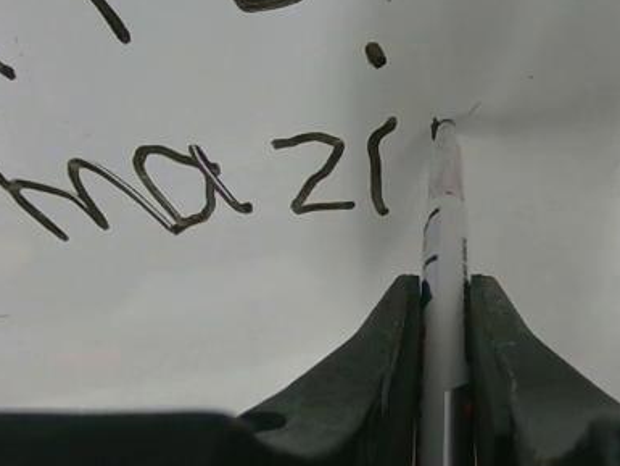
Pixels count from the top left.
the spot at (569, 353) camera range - 254mm
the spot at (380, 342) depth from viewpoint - 104mm
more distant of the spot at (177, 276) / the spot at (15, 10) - The spot at (177, 276)
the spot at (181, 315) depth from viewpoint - 249mm
